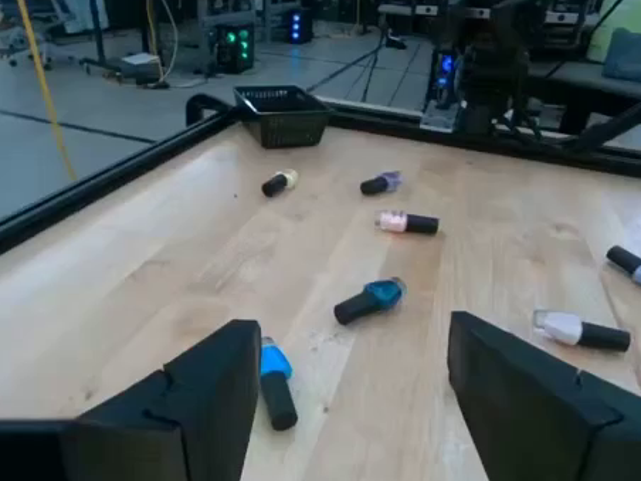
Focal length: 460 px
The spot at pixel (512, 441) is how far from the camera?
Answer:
Roughly 7.8 cm
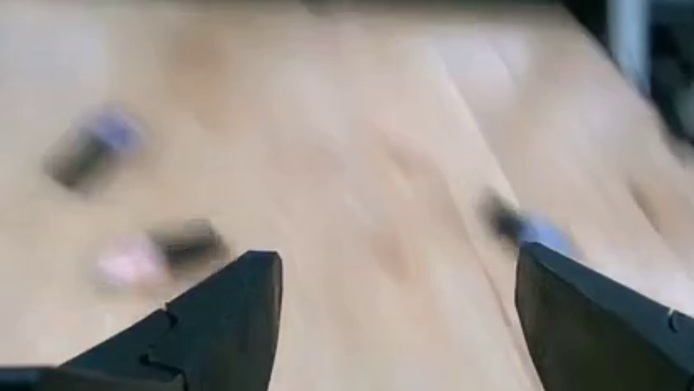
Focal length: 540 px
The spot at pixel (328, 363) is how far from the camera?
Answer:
Roughly 26.2 cm
